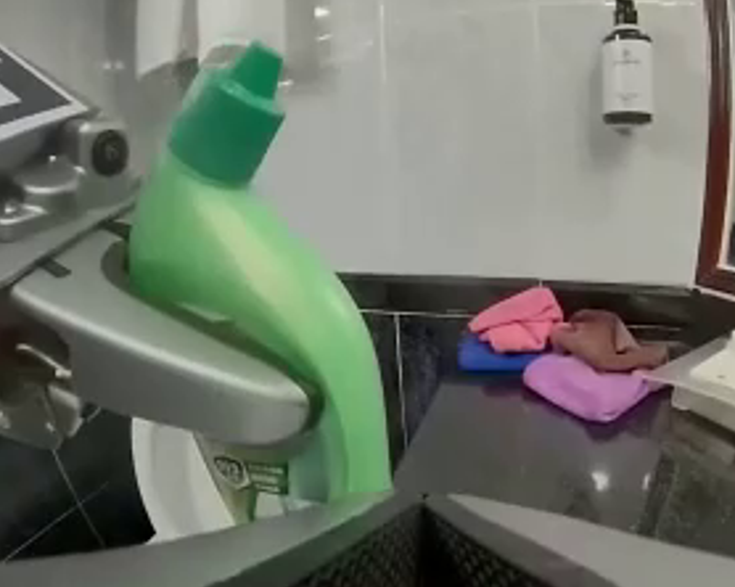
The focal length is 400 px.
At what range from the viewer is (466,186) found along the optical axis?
22.29 inches

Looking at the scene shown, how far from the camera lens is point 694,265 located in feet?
1.47

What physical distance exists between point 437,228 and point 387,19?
0.34 metres

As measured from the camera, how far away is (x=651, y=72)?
368 millimetres

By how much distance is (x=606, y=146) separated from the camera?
1.524 feet

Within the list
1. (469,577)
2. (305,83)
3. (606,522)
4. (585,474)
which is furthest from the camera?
(305,83)

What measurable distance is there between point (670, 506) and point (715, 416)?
13.8 centimetres

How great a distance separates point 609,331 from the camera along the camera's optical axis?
1.567ft

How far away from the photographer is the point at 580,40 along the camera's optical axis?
437 mm

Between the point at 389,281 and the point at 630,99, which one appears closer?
the point at 630,99

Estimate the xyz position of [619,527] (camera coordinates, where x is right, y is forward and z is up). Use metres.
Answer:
(0.184, 0.238, -0.179)

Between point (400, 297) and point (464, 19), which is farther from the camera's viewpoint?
point (400, 297)

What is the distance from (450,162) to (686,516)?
51.7cm

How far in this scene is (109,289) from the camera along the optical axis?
0.10 m

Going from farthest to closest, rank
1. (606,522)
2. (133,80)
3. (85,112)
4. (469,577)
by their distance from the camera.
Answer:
(133,80), (606,522), (85,112), (469,577)

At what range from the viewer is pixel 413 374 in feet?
2.28

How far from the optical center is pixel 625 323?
0.51m

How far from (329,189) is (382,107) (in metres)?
0.16

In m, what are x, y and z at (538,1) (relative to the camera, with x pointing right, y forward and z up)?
(0.226, 0.444, 0.408)

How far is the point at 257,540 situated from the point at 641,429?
0.40 m

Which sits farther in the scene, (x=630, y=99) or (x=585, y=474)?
(x=630, y=99)

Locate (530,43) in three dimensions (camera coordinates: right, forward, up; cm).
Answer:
(21.8, 46.7, 34.9)

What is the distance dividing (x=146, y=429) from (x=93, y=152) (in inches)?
25.88
